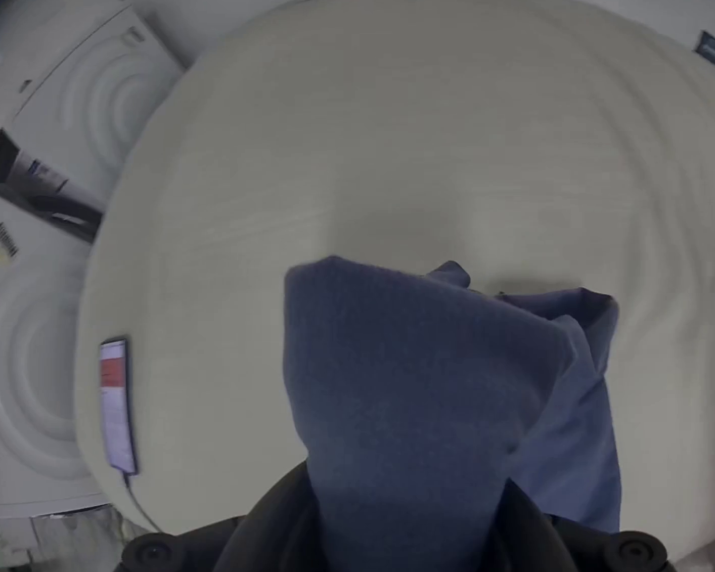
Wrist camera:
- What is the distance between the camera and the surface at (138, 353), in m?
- 0.265 m.
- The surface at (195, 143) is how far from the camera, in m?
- 0.351 m.
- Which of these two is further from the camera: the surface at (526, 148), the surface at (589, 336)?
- The surface at (526, 148).
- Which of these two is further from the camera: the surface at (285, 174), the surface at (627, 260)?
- The surface at (285, 174).
